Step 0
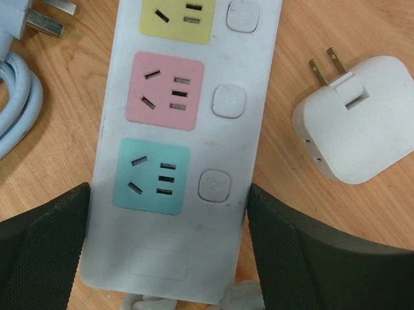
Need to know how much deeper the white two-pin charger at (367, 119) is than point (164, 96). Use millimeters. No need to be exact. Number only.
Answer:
30
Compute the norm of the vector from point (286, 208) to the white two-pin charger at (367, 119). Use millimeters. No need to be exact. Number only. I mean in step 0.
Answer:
87
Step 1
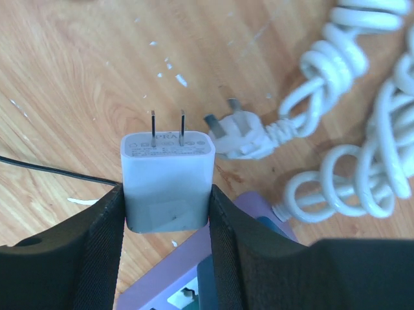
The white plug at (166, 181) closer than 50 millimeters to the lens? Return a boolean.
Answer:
false
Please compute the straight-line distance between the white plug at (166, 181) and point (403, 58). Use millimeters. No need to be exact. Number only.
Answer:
148
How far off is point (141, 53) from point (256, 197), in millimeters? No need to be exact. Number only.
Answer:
121
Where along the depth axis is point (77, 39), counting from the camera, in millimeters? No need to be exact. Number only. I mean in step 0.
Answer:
152
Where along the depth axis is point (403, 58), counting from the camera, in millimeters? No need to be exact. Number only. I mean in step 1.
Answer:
164
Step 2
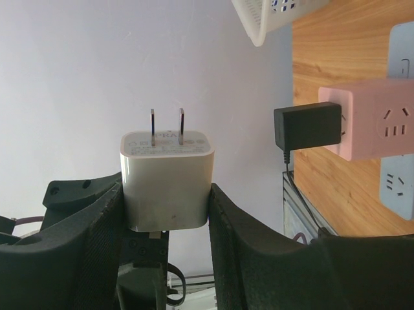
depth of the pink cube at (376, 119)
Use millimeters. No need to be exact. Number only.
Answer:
231
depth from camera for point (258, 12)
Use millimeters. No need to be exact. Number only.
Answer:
436
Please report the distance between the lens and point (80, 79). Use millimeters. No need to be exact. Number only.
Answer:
591
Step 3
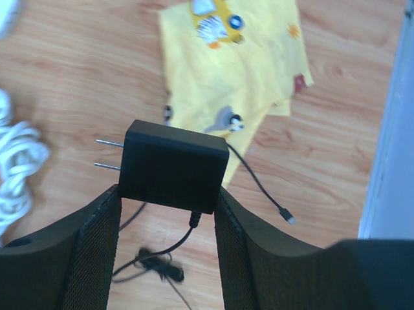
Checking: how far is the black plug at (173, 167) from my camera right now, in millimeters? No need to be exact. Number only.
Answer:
127
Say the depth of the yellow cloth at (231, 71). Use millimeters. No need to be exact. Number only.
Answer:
339
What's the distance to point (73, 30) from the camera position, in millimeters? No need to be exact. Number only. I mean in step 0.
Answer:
152
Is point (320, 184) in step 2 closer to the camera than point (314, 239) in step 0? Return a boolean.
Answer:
false
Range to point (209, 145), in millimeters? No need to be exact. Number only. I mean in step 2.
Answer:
125
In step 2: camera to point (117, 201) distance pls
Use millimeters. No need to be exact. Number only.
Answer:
114
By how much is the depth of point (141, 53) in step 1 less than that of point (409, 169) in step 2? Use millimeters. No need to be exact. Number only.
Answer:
105
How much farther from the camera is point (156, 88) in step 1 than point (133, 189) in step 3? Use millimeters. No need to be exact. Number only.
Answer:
36
